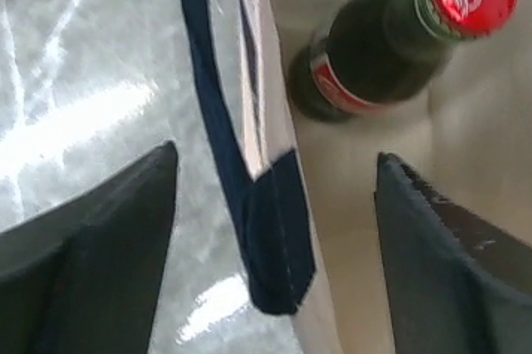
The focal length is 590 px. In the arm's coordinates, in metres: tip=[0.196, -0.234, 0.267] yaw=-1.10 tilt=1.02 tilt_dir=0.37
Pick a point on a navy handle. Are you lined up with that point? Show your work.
Navy handle: at (266, 207)
Spot straight below the gripper: (271, 162)
Offset right in the picture ≈ -0.002 m
Offset up in the picture ≈ -0.013 m
Picture right, in the arm's axes = (cos(yaw), sin(yaw)) = (cos(-1.10), sin(-1.10)) = (0.454, -0.891)
Picture up, in the arm's axes = (-sin(yaw), cos(yaw)) = (0.891, 0.454)
Move = offset right * picture right + offset up * picture up = -0.002 * (0.454, -0.891) + (-0.013) * (0.891, 0.454) = (-0.012, -0.004) m
Target = tip + move = (0.196, -0.234) + (-0.012, -0.004) = (0.184, -0.238) m
Distance to move = sqrt((-0.012)^2 + (-0.004)^2) = 0.013 m
Lined up (within 0.02 m)? 0.013 < 0.02, so yes
